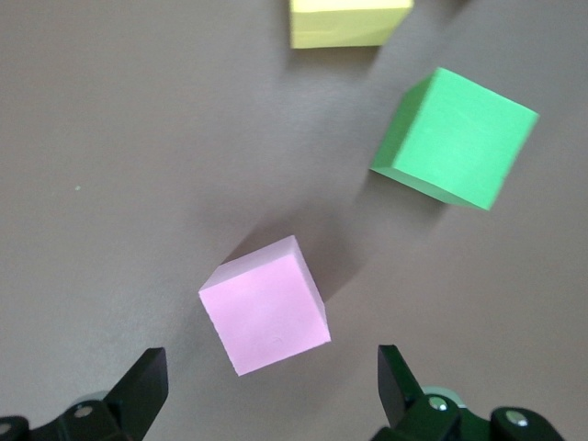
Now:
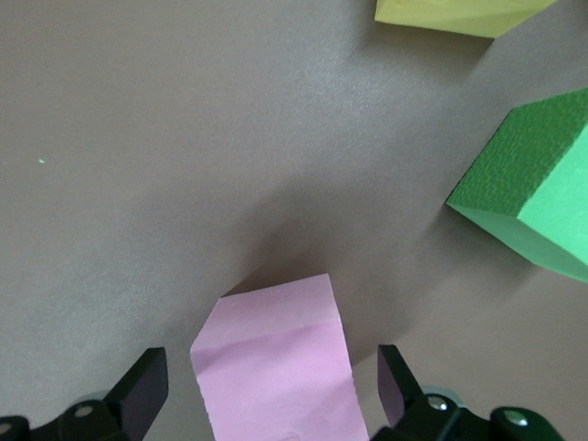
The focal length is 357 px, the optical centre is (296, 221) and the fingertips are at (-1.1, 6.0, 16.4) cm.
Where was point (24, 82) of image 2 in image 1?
[58, 134]
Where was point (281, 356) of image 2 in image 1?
[260, 286]
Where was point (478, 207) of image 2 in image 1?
[380, 166]
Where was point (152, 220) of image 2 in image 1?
[161, 217]
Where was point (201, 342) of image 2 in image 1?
[206, 286]
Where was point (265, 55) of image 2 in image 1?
[220, 86]
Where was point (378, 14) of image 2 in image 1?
[293, 44]
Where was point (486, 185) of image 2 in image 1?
[386, 149]
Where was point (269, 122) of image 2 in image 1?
[232, 133]
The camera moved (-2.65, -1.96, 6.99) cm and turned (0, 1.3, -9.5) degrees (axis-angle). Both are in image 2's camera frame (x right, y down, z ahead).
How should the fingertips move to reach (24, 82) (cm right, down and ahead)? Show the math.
Same point in image 1: (58, 134)
Lens distortion: small
Without the rotation = (58, 134) rotated by (0, -1.3, 9.5) degrees = (64, 93)
Shift in x = 64 − 24 = 40 px
Pixels from centre = 64 − 296 = -232 px
Depth = (focal length × move right − pixels from centre × move ahead) ÷ shift = (357 × (-2.65) − (-232) × 6.99) ÷ 40 = (-946.05 − (-1621.68)) ÷ 40 = 675.63 ÷ 40 = 16.9 cm
Right of the camera ≈ -13.0 cm
Down from the camera ≈ -6.7 cm
Offset = (right, down, depth) − fingertips = (-13.0, -6.7, 16.9) − (-1.1, 6.0, 16.4) = (-11.9, -12.7, 0.5) cm
Between the fingers? no
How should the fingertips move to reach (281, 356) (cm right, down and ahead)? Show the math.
Same point in image 1: (260, 286)
Lens distortion: small
Without the rotation = (260, 286) rotated by (0, -1.3, 9.5) degrees = (242, 279)
Shift in y = 279 − 356 = -77 px
Pixels from centre = 279 − 221 = 58 px
Depth = (focal length × move down − pixels from centre × move ahead) ÷ shift = (357 × (-1.96) − 58 × 6.99) ÷ (-77) = (-699.72 − 405.42) ÷ (-77) = -1105.14 ÷ (-77) = 14.4 cm
Right of the camera = (x − centre x) × depth ÷ focal length = (281 − 296) × 14.4 ÷ 357 = -0.6 cm
Down from the camera = (y − centre y) × depth ÷ focal length = (356 − 221) × 14.4 ÷ 357 = 5.4 cm
Offset = (right, down, depth) − fingertips = (-0.6, 5.4, 14.4) − (-1.1, 6.0, 16.4) = (0.5, -0.6, -2.0) cm
Between the fingers? yes
